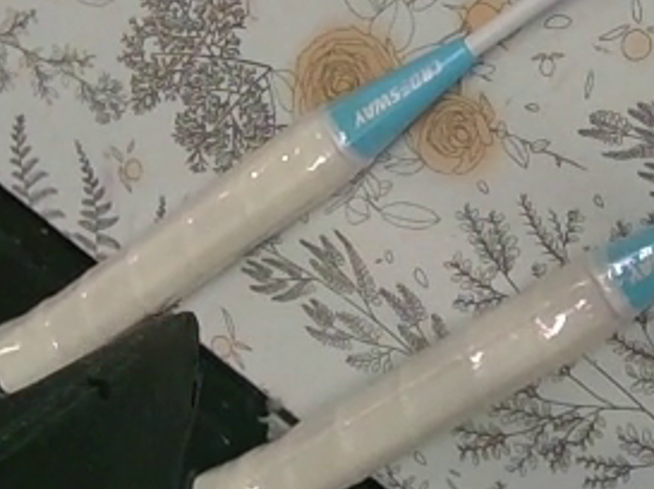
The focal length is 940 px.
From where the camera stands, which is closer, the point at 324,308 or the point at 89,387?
the point at 89,387

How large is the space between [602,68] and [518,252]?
6.3 centimetres

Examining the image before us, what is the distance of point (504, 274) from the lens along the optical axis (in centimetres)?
29.7

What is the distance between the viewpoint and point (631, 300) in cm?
25.9

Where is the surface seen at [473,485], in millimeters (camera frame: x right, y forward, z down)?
(48, 308, 79)

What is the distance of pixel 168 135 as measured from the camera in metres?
0.35

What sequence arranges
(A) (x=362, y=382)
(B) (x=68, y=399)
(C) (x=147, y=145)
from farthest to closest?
1. (C) (x=147, y=145)
2. (A) (x=362, y=382)
3. (B) (x=68, y=399)

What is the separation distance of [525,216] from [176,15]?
0.15m

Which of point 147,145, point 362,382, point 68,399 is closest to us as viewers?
point 68,399

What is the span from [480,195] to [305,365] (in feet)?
0.28

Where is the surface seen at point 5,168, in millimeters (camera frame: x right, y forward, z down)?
(-123, 386, -30)

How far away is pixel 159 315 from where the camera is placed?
341mm

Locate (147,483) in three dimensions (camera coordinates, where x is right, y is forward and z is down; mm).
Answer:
(-23, 130, 31)

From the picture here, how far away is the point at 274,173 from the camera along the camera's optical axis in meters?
0.31

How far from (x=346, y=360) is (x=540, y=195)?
88mm

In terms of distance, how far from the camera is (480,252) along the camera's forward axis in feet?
0.98

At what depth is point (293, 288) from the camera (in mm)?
332

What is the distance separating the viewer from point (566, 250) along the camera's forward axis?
287mm

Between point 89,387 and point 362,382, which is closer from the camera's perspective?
point 89,387

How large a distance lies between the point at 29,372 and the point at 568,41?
0.721 feet

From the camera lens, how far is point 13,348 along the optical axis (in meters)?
0.35
